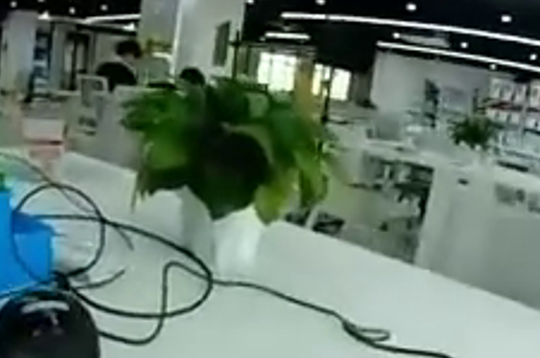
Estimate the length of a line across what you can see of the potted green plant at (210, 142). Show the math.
True size ≈ 28.5 cm
Edges: (156, 88), (281, 213)
Apparent size = √((281 − 156)² + (213 − 88)²) = 177 px
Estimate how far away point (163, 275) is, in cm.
78.8
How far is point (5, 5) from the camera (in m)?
5.293
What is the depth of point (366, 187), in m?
4.257
